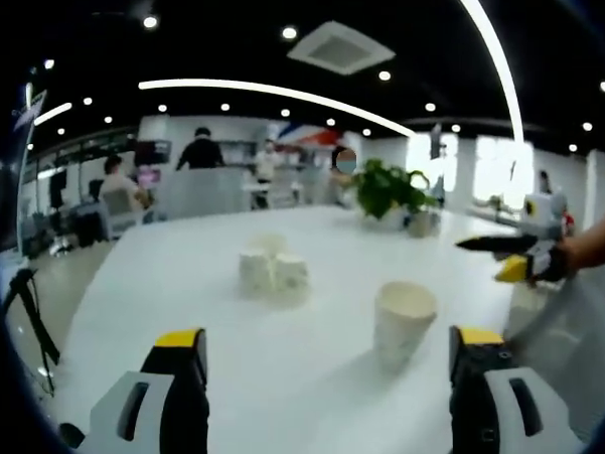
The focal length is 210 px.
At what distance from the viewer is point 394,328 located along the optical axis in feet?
0.607

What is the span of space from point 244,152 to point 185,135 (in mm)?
1551

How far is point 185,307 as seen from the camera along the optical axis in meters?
0.317

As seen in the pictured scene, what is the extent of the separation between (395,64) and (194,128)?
433.4 centimetres

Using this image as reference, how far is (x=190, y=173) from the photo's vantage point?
1.014 meters

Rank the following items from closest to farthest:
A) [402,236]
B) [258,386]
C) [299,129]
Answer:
[258,386]
[402,236]
[299,129]

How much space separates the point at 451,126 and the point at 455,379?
590.4 cm

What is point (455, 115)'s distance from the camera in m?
3.449

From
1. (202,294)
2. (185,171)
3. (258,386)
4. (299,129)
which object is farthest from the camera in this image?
(299,129)

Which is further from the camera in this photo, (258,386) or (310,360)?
(310,360)

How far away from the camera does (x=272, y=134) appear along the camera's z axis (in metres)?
5.208

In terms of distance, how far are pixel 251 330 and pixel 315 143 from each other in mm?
6113

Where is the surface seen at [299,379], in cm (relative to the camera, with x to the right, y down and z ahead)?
(-0.7, 17.1, 20.0)

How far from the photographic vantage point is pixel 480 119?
2.962 m

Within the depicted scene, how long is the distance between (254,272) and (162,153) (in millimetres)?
2976

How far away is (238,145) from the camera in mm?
4825

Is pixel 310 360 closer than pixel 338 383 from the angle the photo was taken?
No

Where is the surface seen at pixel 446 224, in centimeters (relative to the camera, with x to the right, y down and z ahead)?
(83.7, -2.2, 105.4)

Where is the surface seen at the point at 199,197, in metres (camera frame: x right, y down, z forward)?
(-0.550, -0.160, 1.049)

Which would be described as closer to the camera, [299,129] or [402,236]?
[402,236]

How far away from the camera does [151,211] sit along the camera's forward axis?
5.493 ft

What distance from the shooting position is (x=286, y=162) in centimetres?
551.5

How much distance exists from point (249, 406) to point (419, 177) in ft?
2.948
